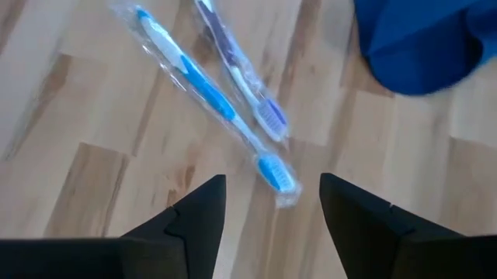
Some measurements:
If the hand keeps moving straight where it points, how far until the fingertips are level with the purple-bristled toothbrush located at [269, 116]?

Looks like 3.1in.

